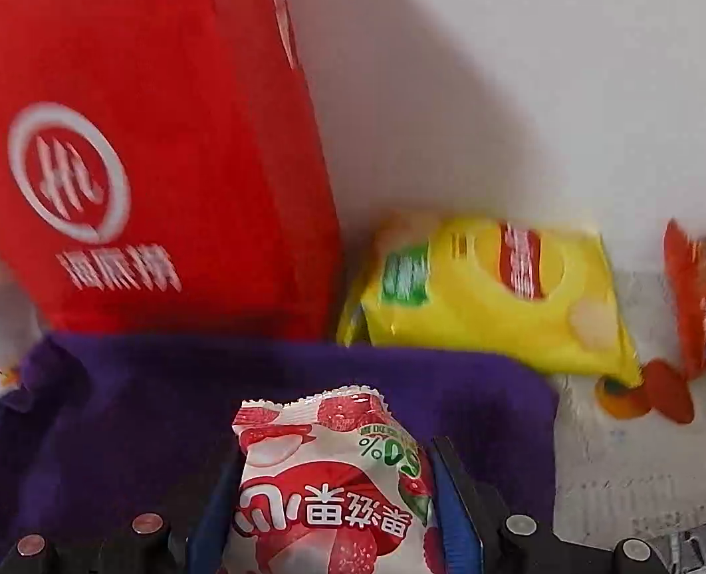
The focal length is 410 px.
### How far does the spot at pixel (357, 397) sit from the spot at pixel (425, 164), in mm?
Roughly 204 mm.

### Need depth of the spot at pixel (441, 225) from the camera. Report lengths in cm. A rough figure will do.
Roughly 27 cm.

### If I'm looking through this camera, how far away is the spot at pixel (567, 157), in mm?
Roughly 253 mm.

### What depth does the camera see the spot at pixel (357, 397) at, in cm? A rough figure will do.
Roughly 12 cm.

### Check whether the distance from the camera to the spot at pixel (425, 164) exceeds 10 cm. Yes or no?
Yes.

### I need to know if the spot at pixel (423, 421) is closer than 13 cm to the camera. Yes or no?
No.

